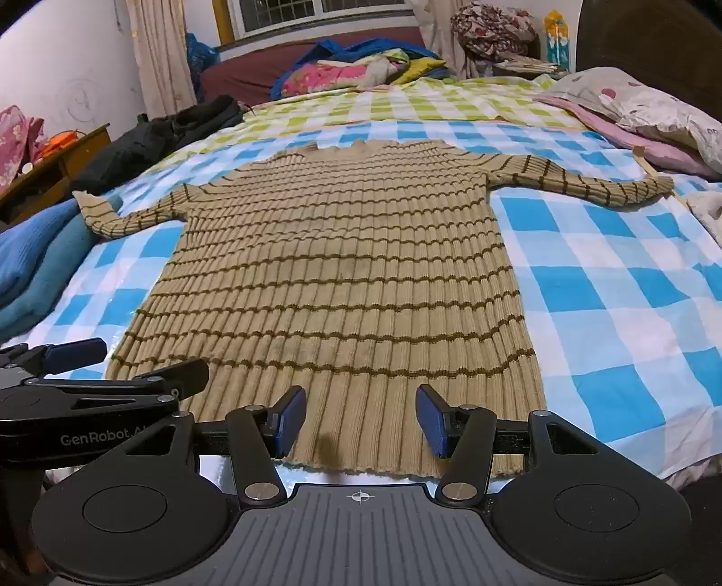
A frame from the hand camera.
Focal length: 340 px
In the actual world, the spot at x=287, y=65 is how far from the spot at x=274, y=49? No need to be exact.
~7 inches
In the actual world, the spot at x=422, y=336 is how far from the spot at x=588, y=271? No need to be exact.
~7 inches
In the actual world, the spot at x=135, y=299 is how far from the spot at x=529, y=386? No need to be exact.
~15 inches
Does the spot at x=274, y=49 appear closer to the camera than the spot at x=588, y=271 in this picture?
Nope.
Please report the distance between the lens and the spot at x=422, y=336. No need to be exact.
Somewhere near 9 inches.
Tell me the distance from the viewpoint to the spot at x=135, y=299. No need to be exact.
It's 12 inches away.
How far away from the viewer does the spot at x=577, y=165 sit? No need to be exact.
Roughly 17 inches from the viewpoint.
